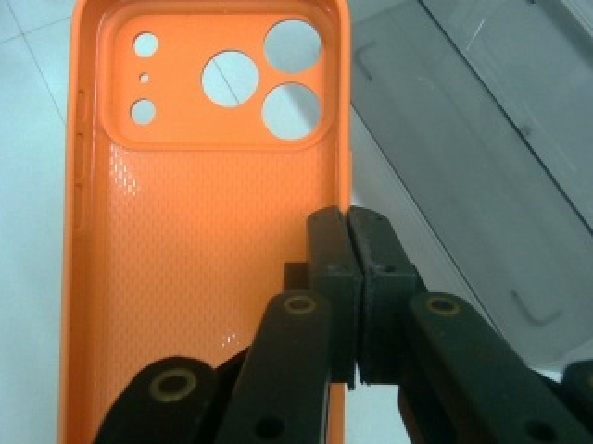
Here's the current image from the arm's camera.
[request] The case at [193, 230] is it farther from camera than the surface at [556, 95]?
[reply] No.
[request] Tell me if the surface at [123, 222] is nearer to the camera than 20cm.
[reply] Yes.
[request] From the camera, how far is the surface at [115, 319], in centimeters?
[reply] The depth is 10.0cm.
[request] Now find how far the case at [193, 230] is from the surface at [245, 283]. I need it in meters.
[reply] That's roughly 0.018m.
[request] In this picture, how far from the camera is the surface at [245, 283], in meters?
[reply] Close to 0.099m.
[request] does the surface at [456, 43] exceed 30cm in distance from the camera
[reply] No.
